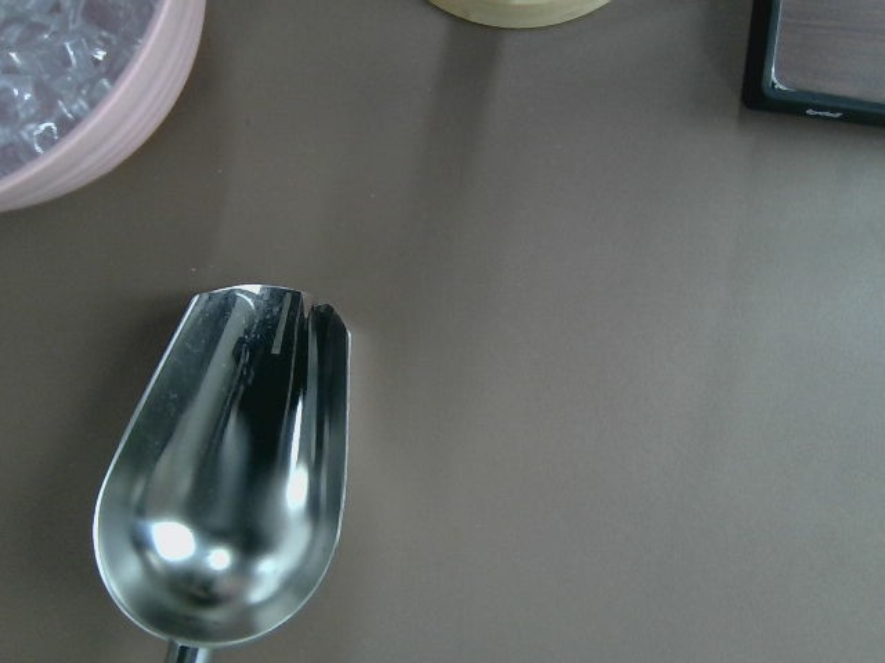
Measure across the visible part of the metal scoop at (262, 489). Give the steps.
Physical size ≈ 9.5 cm
Opposite edges: (126, 430), (340, 523)
Size in the image = √((340 − 126)² + (523 − 430)²) = 233 px
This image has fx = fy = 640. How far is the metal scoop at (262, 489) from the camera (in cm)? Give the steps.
Depth = focal length × physical size / size in the image = 640 × 9.5 / 233 = 26.1 cm
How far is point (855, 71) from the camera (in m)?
0.290
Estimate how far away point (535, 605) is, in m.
0.297
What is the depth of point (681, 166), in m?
0.298
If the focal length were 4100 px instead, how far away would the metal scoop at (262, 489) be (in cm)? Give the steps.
Depth = focal length × physical size / size in the image = 4100 × 9.5 / 233 = 167.2 cm
